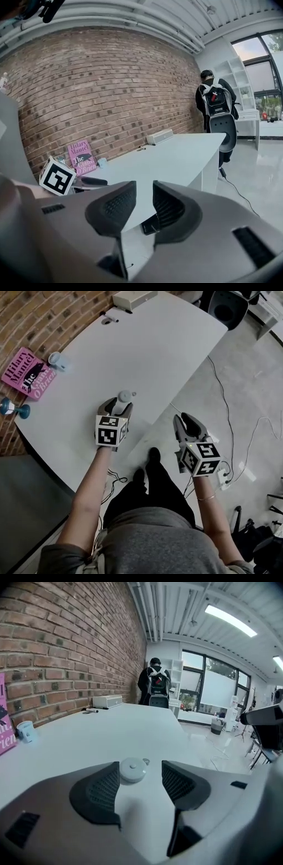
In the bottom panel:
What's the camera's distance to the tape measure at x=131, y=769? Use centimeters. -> approx. 13.3 centimeters
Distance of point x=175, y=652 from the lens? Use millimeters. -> approx. 2037 millimeters
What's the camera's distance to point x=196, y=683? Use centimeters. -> approx. 249.7 centimeters
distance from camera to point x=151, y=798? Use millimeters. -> approx. 100 millimeters
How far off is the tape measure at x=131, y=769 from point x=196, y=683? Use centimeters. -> approx. 343.9 centimeters
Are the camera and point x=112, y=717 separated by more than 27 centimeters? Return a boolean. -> true
